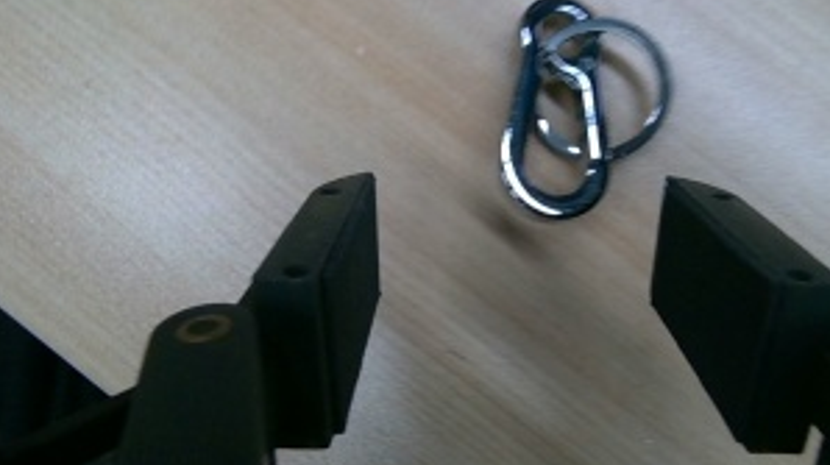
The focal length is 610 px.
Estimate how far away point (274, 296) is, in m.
0.070
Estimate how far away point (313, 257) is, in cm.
7.4
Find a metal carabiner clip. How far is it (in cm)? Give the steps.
Position in the image: (547, 68)
Edges: (569, 216), (602, 18)
Size in pixels = √((602 - 569)² + (216 - 18)²) = 201 px
Physical size ≈ 4.2 cm
Distance from the camera = focal length × physical size / size in pixels = 610 × 4.2 / 201 = 12.7 cm
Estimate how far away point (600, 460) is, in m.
0.128
